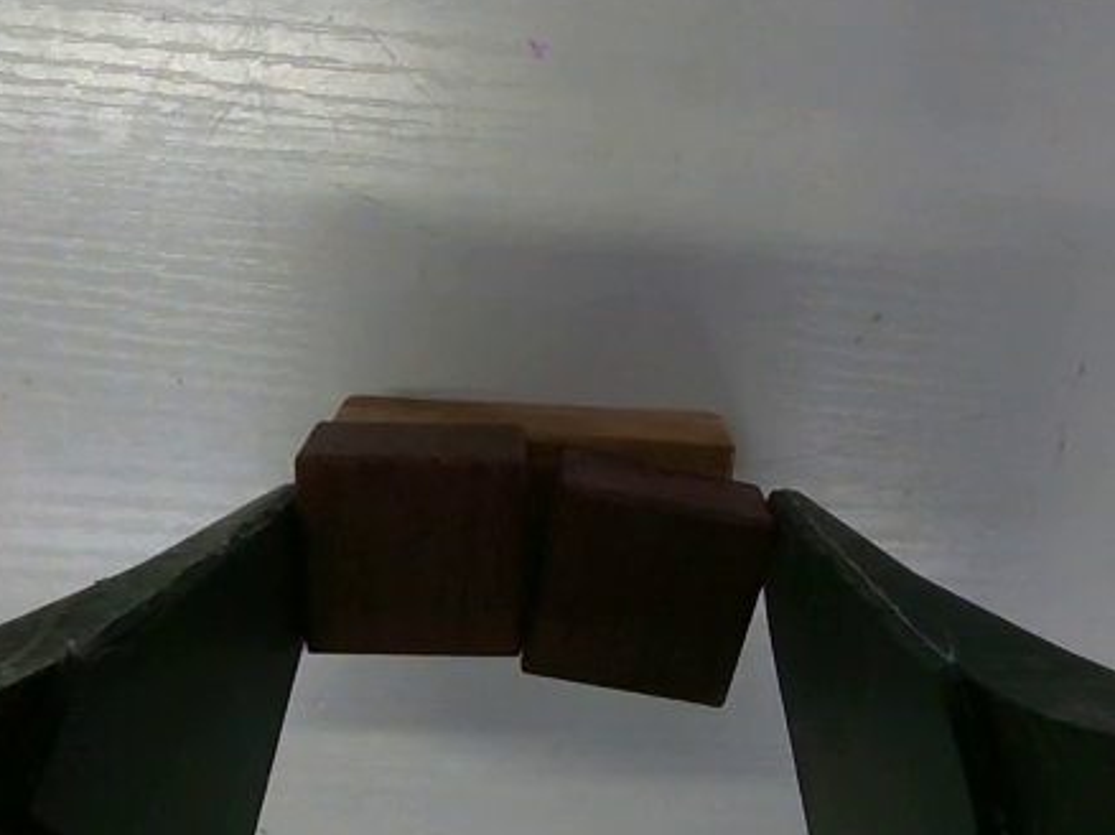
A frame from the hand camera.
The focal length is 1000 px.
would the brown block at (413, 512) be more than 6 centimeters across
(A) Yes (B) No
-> B
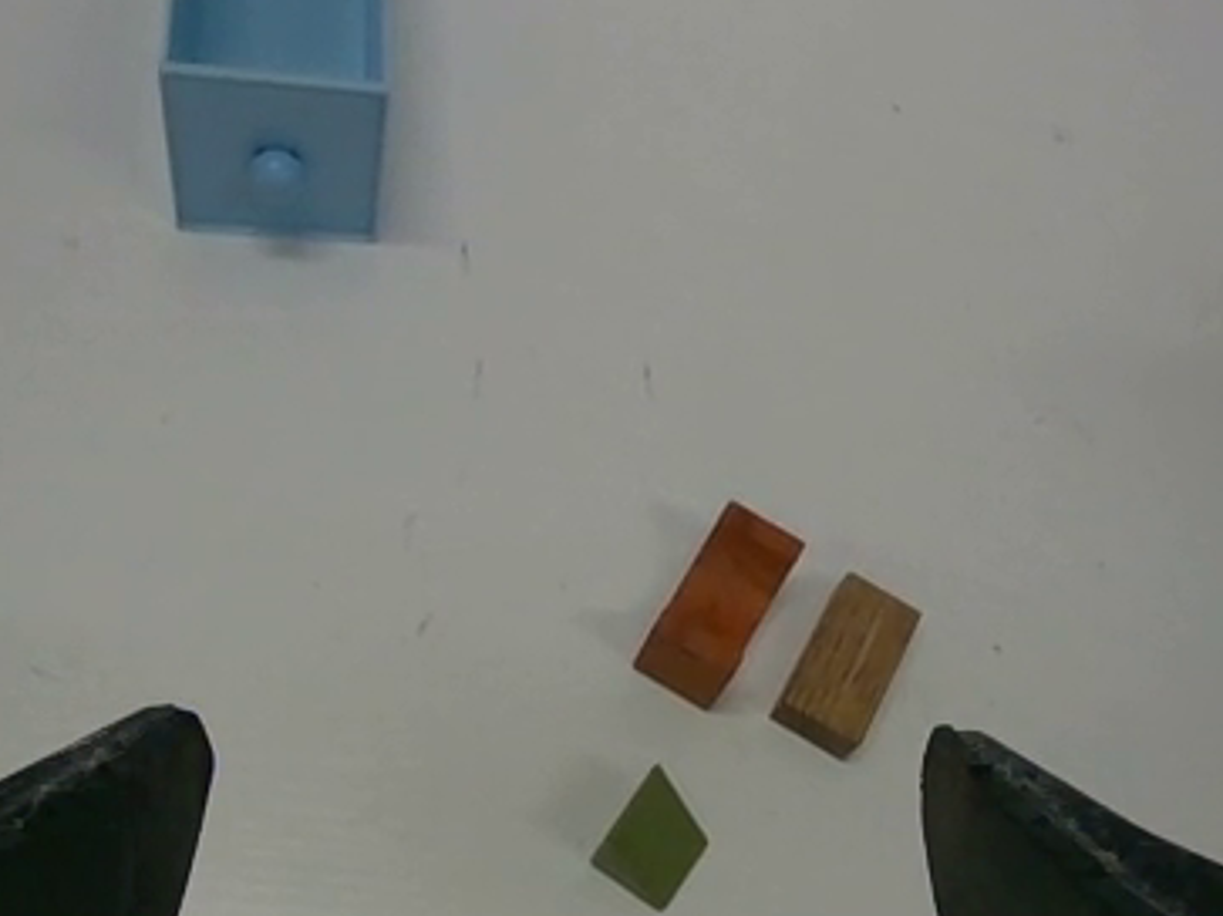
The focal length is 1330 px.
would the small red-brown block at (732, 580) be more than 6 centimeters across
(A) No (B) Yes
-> A
